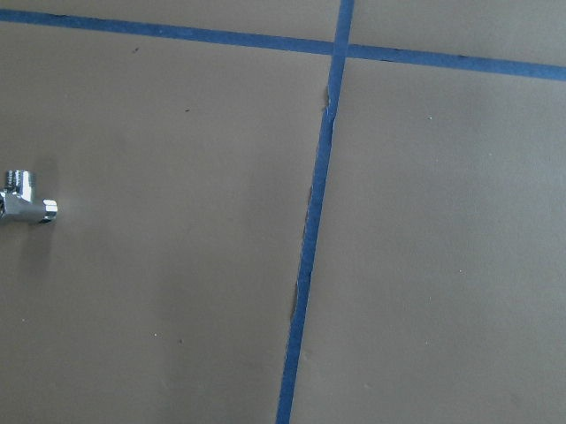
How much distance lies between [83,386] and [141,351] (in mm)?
55

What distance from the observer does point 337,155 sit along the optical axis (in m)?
0.307

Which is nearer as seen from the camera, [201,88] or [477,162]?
[477,162]

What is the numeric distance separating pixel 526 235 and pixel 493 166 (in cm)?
5.4

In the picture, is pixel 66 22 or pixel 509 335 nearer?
pixel 509 335

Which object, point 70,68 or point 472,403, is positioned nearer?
point 472,403

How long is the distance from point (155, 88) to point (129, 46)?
0.041 metres

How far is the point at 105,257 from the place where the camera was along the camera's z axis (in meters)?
0.322

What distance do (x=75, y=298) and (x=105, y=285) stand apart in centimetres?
2.7

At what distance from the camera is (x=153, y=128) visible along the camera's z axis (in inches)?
12.64

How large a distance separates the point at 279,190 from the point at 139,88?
138mm

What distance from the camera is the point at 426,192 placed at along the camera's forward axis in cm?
30.0

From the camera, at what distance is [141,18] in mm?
325

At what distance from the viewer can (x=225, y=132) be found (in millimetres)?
315

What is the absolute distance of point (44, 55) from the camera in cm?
33.2

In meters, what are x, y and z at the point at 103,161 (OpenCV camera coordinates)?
(-0.143, -0.039, 0.324)

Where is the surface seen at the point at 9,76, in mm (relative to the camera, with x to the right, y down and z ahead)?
(-226, -110, 334)

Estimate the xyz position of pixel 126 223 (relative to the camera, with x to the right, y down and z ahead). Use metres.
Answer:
(-0.124, 0.010, 0.321)

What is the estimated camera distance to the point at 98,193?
12.75 inches

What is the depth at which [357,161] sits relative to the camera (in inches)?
12.01
